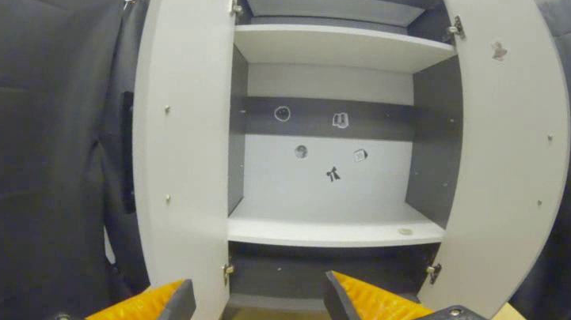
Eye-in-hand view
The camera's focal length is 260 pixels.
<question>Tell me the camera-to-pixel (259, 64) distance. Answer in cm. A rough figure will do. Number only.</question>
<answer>69</answer>
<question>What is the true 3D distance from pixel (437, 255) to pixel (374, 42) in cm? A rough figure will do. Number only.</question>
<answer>54</answer>
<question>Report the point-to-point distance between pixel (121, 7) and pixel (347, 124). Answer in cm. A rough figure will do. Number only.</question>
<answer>129</answer>
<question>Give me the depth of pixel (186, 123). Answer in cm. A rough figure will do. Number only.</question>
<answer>27</answer>
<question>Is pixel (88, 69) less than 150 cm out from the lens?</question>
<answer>Yes</answer>
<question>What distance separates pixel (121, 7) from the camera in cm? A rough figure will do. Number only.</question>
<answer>87</answer>
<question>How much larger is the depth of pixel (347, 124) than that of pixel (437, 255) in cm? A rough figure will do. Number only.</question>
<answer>25</answer>
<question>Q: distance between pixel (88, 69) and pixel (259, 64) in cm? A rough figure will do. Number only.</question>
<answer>76</answer>
